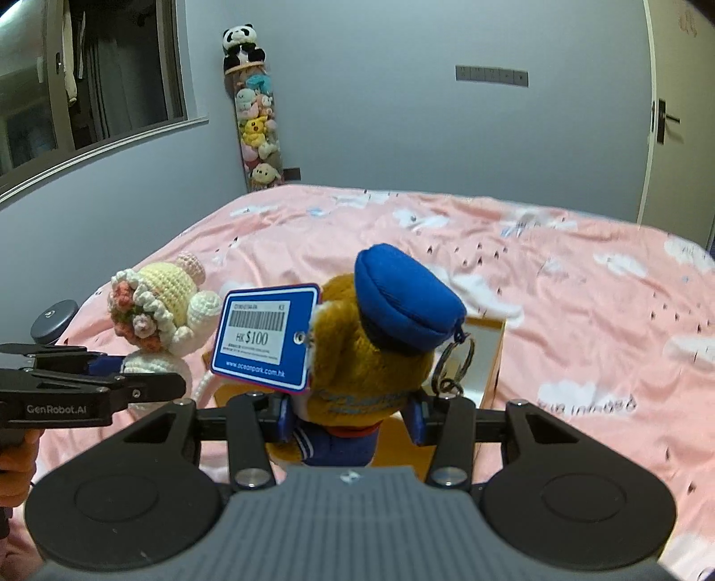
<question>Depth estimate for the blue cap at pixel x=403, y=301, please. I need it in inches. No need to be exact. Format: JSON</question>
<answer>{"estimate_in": 3}</answer>
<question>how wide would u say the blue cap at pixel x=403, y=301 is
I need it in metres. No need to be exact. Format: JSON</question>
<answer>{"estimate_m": 0.03}</answer>
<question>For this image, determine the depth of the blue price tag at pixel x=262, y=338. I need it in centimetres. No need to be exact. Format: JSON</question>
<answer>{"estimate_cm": 11}</answer>
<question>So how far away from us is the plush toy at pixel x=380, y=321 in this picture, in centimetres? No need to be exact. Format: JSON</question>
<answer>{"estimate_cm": 9}</answer>
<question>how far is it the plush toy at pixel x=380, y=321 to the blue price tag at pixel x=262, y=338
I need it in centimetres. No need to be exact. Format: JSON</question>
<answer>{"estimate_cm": 4}</answer>
